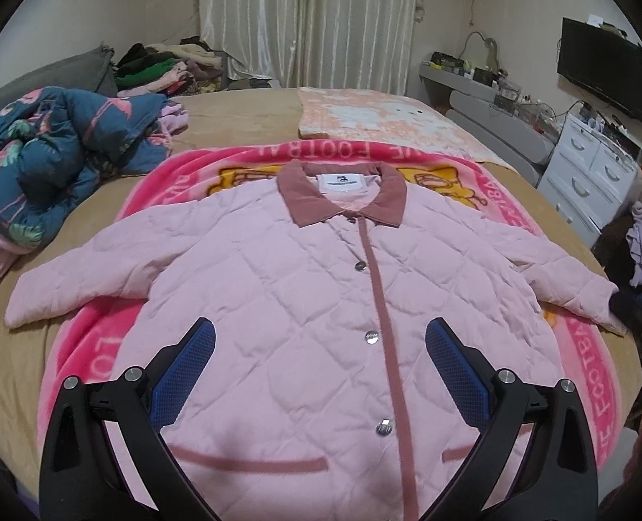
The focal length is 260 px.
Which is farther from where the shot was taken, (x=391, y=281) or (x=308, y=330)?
(x=391, y=281)

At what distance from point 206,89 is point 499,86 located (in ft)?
8.071

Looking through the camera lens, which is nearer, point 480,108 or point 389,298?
point 389,298

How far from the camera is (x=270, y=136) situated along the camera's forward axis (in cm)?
70.1

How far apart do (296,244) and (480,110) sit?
77.51 inches

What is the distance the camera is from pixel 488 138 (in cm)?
140.5

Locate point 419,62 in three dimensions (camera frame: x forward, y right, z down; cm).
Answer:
(198.3, 106.2, -209.5)

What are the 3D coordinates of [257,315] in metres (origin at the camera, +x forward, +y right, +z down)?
(0.267, -0.068, 0.060)

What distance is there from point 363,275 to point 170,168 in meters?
0.494

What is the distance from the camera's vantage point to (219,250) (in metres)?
0.325

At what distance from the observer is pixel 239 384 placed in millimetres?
209

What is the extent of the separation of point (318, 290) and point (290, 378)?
110mm

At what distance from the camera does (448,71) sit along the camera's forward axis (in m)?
1.840

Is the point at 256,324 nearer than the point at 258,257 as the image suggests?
Yes

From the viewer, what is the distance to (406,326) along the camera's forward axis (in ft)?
0.867

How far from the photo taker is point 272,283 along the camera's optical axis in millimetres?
299

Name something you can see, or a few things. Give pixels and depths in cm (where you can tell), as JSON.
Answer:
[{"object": "pink blanket", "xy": [110, 353], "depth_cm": 22.9}, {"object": "peach blanket", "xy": [381, 115], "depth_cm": 93.9}, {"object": "pink quilted jacket", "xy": [277, 278], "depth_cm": 30.6}, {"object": "blue flamingo-print quilt", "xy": [47, 161]}, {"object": "TV", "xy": [603, 77]}]

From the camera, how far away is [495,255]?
1.076 ft
